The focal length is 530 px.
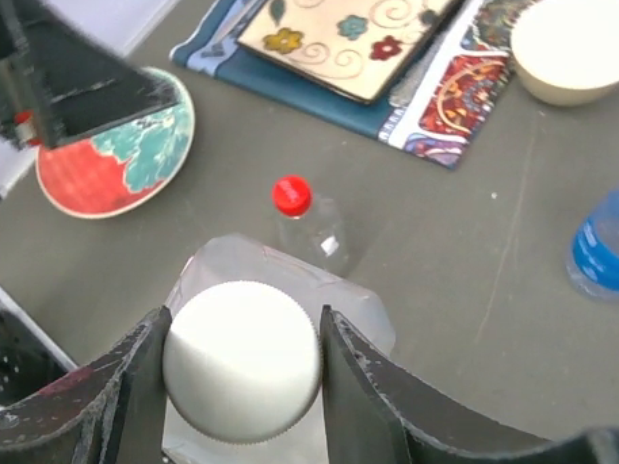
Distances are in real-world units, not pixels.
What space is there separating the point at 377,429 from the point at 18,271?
2.154 feet

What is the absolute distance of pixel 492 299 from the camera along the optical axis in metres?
0.51

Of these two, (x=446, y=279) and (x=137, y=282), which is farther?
(x=137, y=282)

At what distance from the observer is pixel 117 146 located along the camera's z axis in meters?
0.66

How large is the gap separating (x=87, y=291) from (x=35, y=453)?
0.59 m

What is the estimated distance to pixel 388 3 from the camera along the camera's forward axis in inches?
25.98

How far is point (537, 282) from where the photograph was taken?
508 mm

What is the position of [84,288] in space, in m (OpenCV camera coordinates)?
(-0.261, 0.066, 0.595)

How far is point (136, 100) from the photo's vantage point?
0.983 feet

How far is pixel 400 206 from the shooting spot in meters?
0.56

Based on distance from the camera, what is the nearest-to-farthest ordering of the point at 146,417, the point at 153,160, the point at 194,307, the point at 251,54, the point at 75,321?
the point at 146,417 → the point at 194,307 → the point at 75,321 → the point at 153,160 → the point at 251,54

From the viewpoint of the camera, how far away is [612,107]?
0.56 metres

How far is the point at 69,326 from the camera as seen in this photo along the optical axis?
57.9cm

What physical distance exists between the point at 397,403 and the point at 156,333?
0.06 meters

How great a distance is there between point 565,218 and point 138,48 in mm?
581

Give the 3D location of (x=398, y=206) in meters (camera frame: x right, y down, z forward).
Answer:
(0.092, -0.026, 0.564)

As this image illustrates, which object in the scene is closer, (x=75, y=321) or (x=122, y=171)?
(x=75, y=321)

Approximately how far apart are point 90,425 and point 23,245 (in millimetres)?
655

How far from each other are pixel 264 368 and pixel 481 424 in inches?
2.31

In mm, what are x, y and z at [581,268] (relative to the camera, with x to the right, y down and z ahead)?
(225, 31, 459)

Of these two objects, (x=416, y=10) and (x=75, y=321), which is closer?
(x=75, y=321)

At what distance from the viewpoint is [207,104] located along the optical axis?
0.67 metres

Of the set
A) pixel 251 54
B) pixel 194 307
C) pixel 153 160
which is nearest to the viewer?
pixel 194 307
